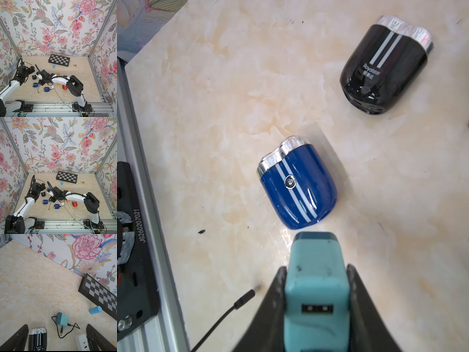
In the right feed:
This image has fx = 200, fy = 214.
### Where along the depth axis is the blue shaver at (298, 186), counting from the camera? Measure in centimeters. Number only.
15.8

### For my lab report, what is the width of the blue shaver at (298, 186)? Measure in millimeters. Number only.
54

